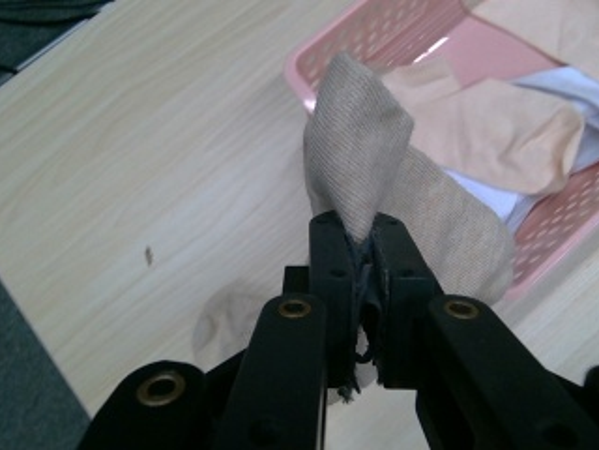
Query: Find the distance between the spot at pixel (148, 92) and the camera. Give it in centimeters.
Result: About 37.2 centimeters.
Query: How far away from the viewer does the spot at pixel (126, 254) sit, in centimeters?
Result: Its depth is about 34.8 centimeters.
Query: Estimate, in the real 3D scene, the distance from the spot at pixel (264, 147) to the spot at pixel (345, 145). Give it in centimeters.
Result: Close to 25.8 centimeters.
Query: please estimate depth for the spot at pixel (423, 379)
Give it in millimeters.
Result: Around 74 millimeters.
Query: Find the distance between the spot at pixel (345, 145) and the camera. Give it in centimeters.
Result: The camera is 10.2 centimeters from the spot at pixel (345, 145).
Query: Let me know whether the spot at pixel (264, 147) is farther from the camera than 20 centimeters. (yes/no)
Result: Yes.
